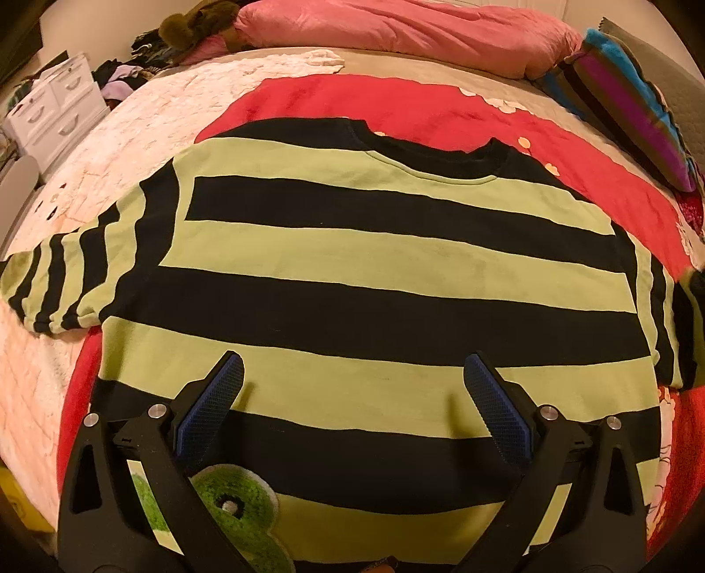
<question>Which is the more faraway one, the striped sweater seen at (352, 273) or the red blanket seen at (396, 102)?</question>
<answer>the red blanket</answer>
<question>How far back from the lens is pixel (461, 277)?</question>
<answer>16.2 cm</answer>
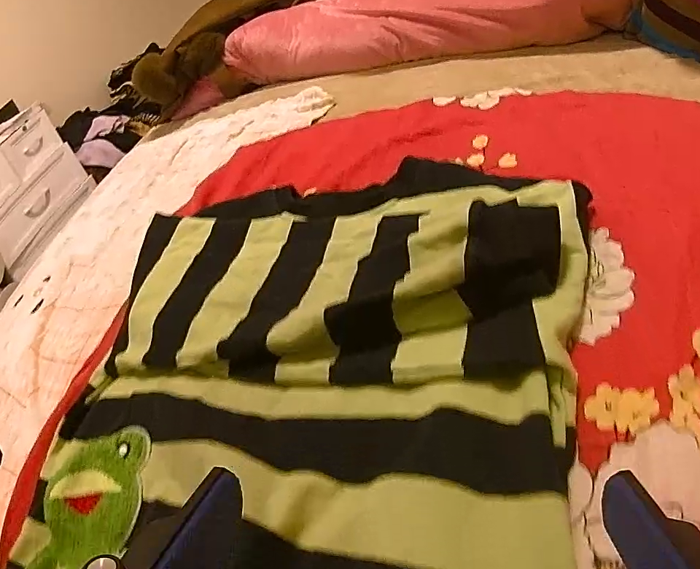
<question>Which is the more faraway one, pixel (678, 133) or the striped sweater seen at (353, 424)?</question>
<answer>pixel (678, 133)</answer>
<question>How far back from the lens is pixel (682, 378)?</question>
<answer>18.0 cm</answer>
